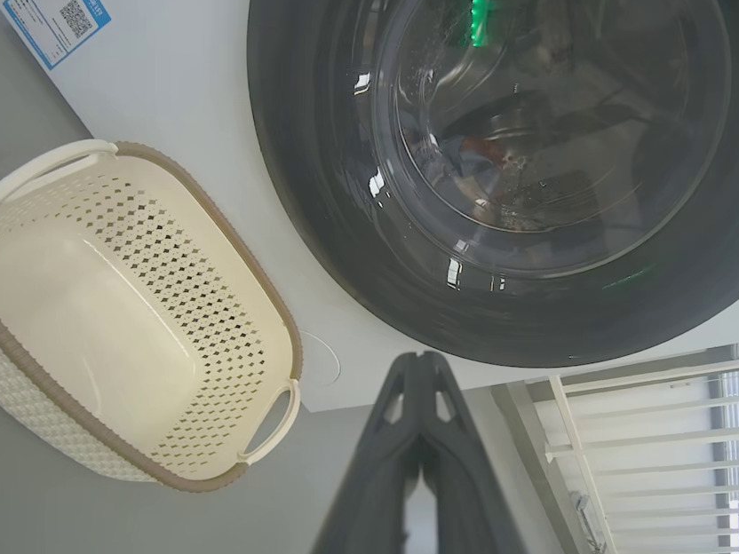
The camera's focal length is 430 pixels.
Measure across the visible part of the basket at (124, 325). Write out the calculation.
Actual size ≈ 23.7 cm
Opposite edges: (25, 425), (227, 223)
Apparent size = √((227 - 25)² + (425 - 223)²) = 286 px
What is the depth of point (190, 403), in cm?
49.7
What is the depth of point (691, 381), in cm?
153.4
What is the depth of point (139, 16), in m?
0.37
